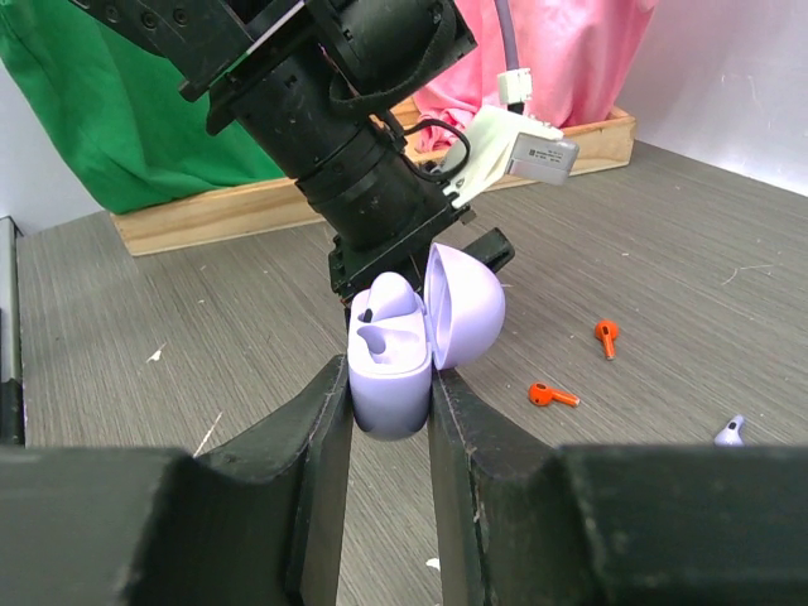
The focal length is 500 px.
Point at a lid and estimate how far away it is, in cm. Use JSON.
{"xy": [463, 297], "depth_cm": 11.3}
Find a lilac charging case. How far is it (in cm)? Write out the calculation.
Position in the image: (402, 333)
Edge pixels: (354, 403), (475, 259)
Span in the image = sqrt((475 - 354)^2 + (403 - 259)^2) = 188 px
True span: about 4.5 cm
Distance = focal length * true span / span in the image = 500 * 4.5 / 188 = 12.0 cm
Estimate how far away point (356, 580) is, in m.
0.257
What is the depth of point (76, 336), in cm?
43.4
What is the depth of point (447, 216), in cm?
26.6
